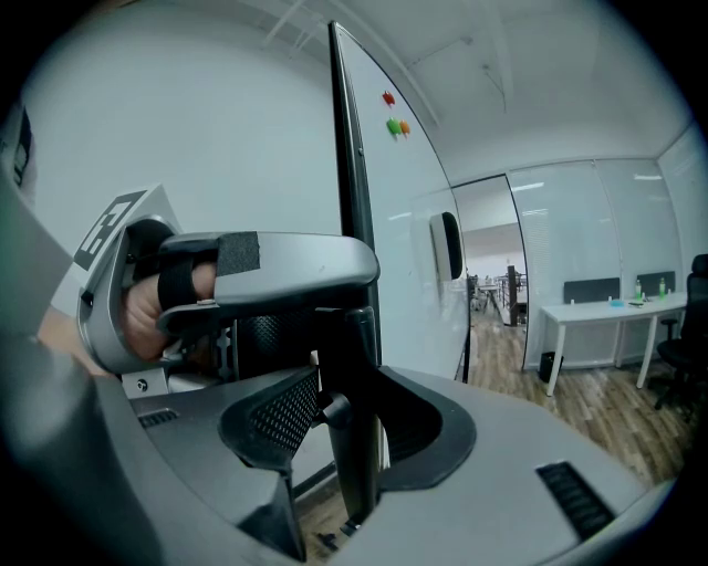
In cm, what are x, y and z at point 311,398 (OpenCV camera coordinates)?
(-2.5, 7.1, 8.7)

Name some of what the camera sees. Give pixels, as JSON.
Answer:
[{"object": "eraser", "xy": [447, 244]}]

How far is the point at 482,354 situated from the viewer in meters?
1.94

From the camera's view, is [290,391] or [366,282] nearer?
[290,391]

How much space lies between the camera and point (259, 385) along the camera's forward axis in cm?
6.3

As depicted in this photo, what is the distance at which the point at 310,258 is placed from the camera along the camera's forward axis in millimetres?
68

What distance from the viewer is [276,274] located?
61 millimetres

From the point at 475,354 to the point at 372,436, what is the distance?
2.67 m

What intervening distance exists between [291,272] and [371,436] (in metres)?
0.12

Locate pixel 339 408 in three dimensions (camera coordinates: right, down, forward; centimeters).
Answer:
(-0.8, 7.5, 8.4)

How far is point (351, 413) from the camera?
0.282ft

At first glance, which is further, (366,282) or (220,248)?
(366,282)

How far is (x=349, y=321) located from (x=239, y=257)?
0.197 feet

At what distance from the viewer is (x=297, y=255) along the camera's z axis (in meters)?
0.07

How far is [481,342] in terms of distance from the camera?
2.32 metres

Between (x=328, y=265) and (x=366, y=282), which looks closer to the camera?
(x=328, y=265)

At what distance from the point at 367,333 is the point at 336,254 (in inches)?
1.81

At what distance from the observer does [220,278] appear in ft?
0.18
